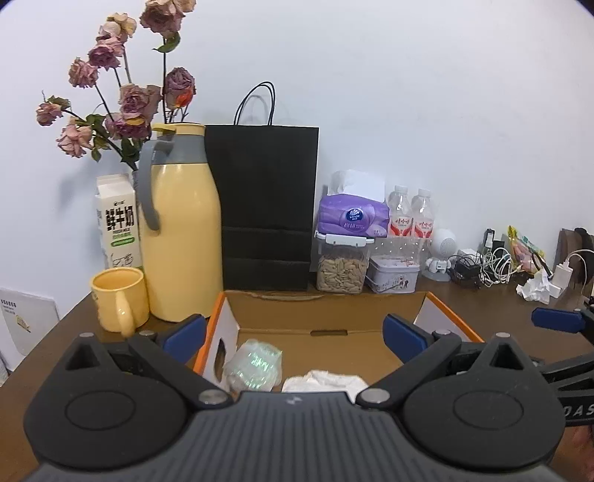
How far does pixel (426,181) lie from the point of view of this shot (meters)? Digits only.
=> 0.642
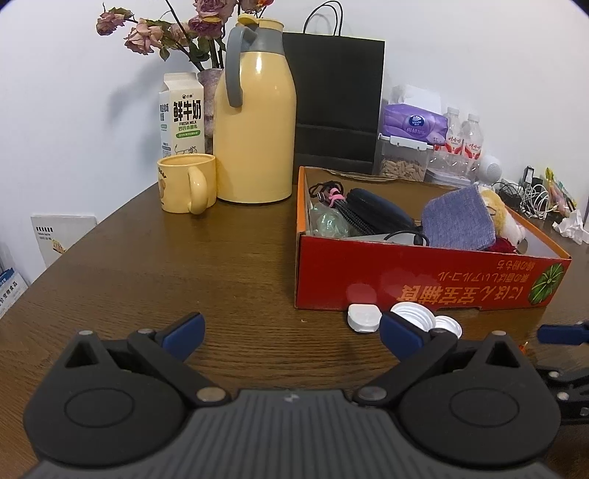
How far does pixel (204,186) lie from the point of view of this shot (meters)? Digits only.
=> 0.351
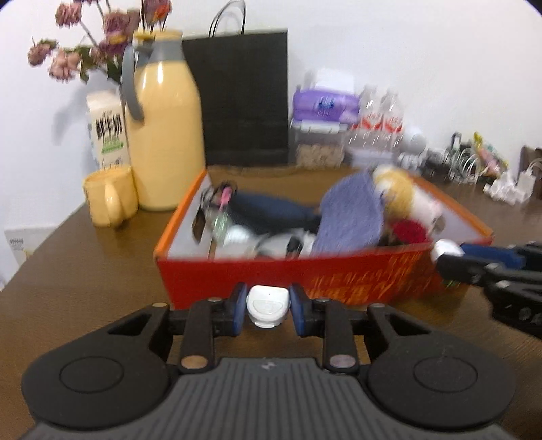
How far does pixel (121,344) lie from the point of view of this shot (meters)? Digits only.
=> 0.061
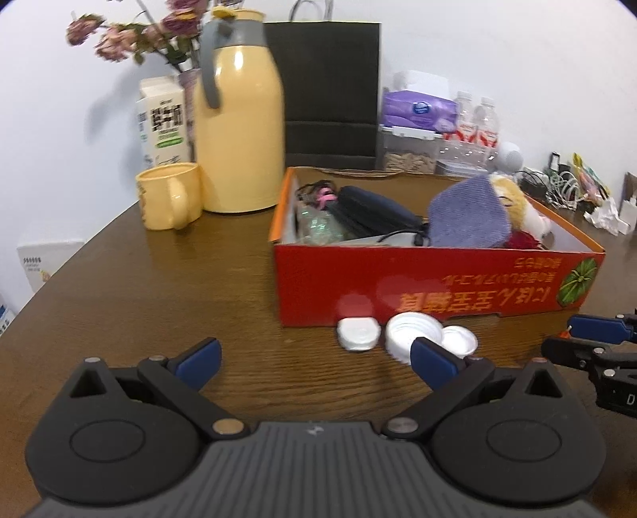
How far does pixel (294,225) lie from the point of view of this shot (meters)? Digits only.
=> 0.267
